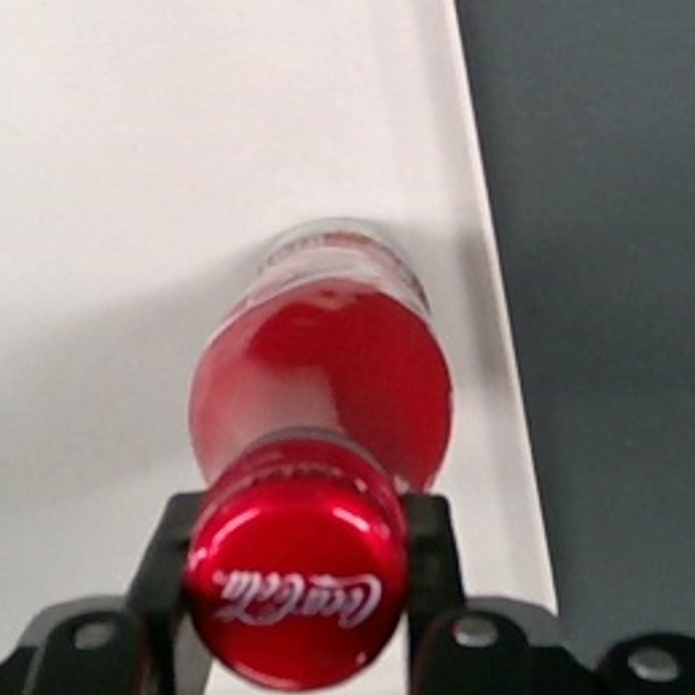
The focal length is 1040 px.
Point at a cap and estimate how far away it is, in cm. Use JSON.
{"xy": [299, 556], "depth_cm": 12.5}
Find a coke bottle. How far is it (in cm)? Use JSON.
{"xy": [323, 382], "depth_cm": 17.3}
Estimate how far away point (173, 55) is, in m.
0.298
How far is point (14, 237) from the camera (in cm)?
30.5
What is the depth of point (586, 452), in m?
0.326
